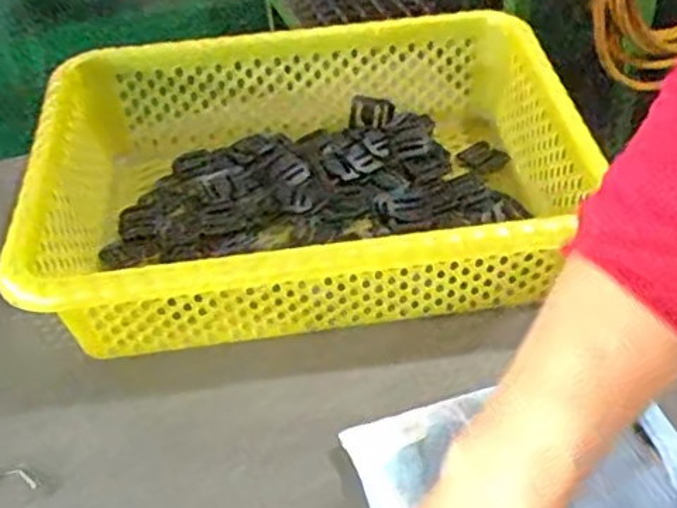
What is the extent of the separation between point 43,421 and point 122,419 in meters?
0.047

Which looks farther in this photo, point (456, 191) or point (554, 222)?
point (456, 191)

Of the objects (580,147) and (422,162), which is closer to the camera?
(580,147)

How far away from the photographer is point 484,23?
615 mm

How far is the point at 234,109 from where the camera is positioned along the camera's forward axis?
2.097ft

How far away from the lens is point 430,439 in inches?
16.31

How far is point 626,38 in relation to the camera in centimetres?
134.7

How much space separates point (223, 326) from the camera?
19.32 inches

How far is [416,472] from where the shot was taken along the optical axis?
397mm

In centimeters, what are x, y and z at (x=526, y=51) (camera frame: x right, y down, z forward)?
(14.0, -15.1, 59.2)

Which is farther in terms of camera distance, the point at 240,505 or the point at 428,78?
the point at 428,78

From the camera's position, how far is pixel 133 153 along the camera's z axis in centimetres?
63.5

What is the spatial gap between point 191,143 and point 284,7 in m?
1.281

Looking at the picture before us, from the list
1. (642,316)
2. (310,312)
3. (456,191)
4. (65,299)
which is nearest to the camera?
(642,316)

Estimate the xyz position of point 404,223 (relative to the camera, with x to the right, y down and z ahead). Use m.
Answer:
(0.047, -0.022, 0.573)

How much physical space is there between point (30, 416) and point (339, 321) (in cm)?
19.0

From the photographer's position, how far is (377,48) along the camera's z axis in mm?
621

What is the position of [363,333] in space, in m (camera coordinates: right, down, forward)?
(0.016, 0.050, 0.504)

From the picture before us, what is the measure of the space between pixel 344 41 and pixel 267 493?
0.341m

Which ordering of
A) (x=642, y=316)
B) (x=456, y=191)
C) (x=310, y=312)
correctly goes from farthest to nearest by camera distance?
(x=456, y=191) → (x=310, y=312) → (x=642, y=316)

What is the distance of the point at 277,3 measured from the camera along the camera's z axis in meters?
1.821

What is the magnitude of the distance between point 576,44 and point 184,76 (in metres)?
0.953

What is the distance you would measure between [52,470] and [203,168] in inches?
9.89
